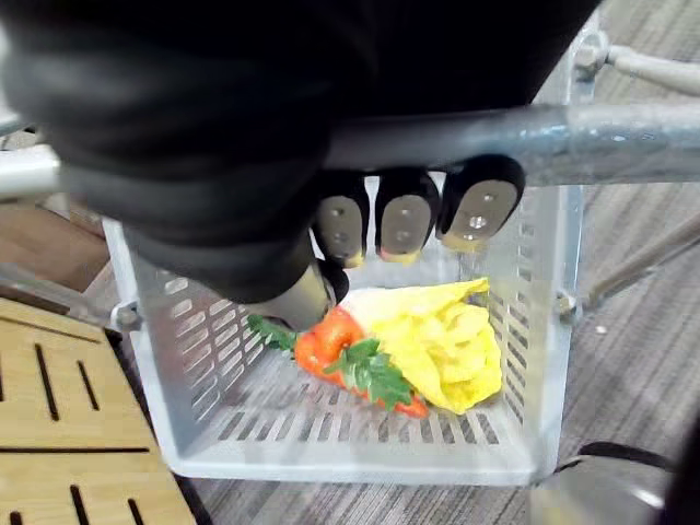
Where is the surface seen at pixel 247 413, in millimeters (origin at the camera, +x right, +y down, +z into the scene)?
(-87, 129, 305)

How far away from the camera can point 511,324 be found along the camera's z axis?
0.26 metres

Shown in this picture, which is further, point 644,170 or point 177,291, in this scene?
point 177,291

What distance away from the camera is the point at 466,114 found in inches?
3.03

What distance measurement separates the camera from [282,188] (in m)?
0.06

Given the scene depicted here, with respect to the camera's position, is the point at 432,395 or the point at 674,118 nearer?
the point at 674,118

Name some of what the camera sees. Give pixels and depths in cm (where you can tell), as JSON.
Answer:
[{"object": "carrot", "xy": [329, 342]}, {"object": "yellow cabbage", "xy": [443, 340]}, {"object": "basket", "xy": [198, 362], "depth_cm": 28.3}]

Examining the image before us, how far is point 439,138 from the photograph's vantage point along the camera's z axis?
0.08 meters

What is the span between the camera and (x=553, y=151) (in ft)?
0.26

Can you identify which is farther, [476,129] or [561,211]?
[561,211]

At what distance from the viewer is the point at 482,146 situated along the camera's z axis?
0.08 m

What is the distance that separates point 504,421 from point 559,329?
10.3 cm

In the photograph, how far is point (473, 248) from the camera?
0.10 meters

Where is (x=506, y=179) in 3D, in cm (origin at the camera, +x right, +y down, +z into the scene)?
(3.8, -2.2, 7.6)

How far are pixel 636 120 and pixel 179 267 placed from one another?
0.10 meters

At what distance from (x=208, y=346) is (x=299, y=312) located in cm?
23.0

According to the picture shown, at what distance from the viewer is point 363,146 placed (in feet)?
0.26

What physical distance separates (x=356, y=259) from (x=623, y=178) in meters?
0.07
